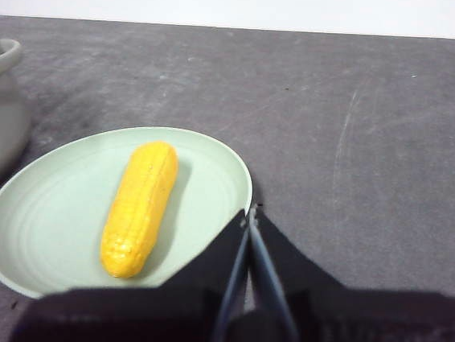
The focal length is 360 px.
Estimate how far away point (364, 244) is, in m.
0.281
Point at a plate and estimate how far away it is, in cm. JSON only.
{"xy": [47, 213], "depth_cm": 29.8}
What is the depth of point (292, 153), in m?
0.382
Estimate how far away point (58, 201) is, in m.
0.309
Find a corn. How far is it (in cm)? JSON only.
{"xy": [129, 235], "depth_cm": 24.1}
